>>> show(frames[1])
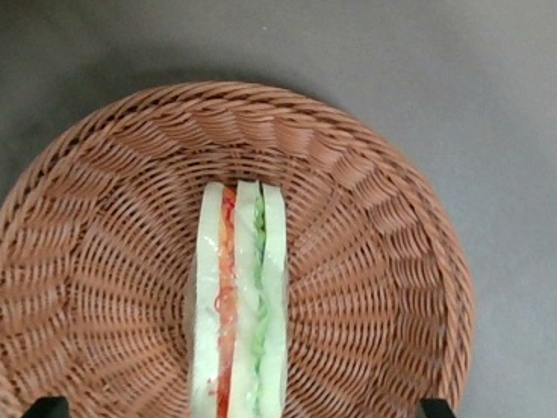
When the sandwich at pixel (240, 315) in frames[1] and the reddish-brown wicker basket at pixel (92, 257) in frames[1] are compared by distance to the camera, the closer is the sandwich.
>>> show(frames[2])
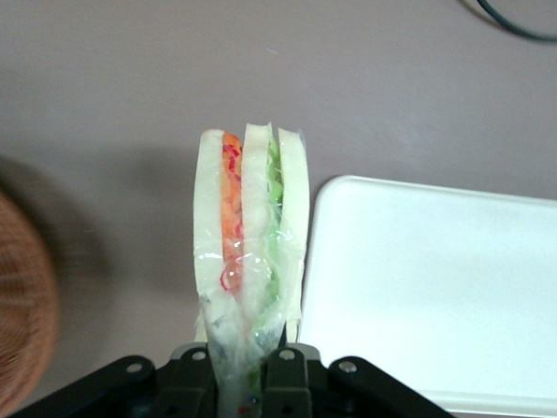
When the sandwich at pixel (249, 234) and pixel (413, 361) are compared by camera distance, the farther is pixel (413, 361).
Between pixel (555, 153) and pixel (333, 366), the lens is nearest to pixel (333, 366).
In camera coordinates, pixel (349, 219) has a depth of 39.0 centimeters.
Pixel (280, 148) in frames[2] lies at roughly 14.5 centimeters from the camera.
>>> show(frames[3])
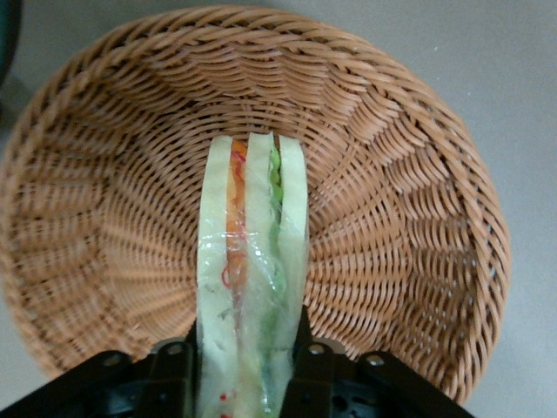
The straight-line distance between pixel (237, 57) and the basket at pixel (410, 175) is 11.1 centimeters.
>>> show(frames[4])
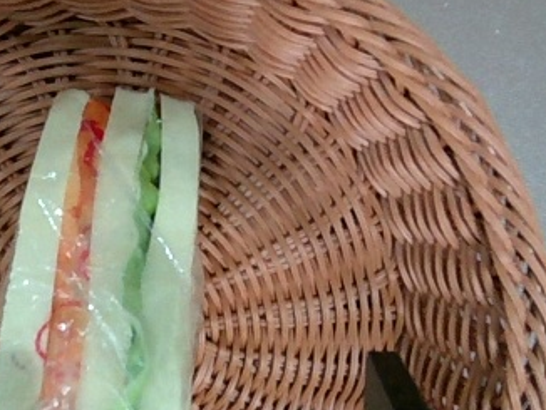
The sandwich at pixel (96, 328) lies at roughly 16.5 centimeters from the camera.
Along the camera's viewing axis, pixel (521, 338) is 20.2 centimeters out.
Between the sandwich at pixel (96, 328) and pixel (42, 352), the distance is 1.4 centimeters.
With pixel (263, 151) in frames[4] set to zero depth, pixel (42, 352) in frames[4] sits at -6.6 centimeters.
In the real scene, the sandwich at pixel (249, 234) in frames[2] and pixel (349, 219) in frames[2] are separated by 27.8 centimeters, point to point.
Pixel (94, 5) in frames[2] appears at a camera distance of 34.6 centimeters.
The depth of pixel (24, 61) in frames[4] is 21.6 centimeters.
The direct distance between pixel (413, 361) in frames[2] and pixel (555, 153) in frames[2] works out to 28.3 centimeters.
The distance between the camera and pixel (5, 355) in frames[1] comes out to 35.7 centimeters.
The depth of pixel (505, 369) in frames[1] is 40.3 centimeters.
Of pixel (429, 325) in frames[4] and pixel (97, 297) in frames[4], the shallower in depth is pixel (97, 297) in frames[4].
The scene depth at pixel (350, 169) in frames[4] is 23.1 centimeters.
